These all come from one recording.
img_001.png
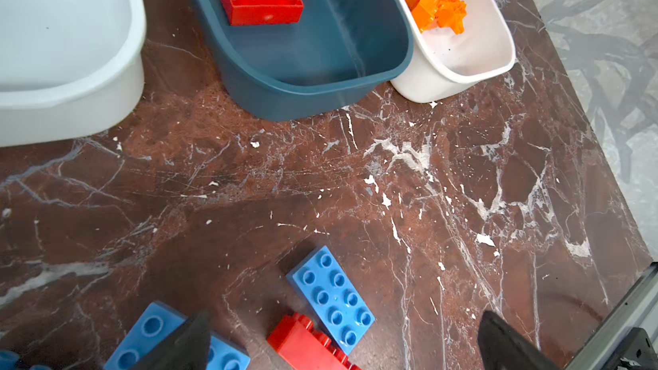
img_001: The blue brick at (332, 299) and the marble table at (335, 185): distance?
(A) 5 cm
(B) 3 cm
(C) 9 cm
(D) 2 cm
(C) 9 cm
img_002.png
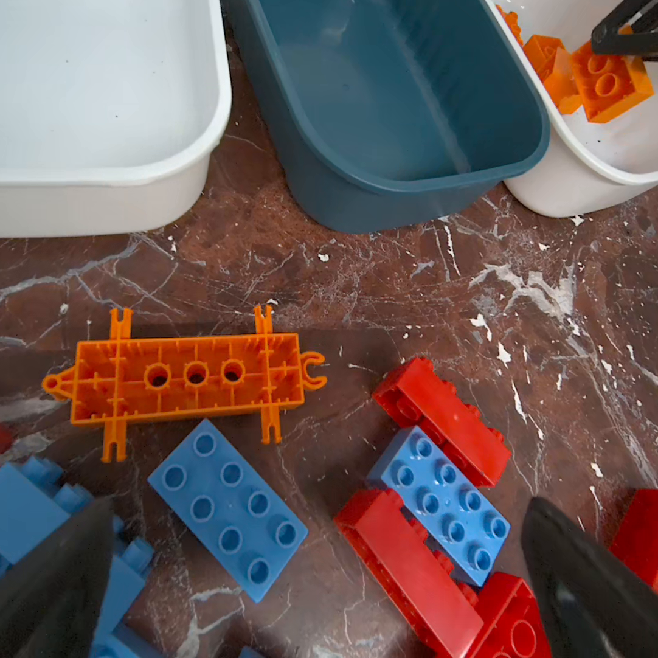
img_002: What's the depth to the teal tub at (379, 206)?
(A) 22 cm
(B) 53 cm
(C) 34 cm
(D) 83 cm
(A) 22 cm
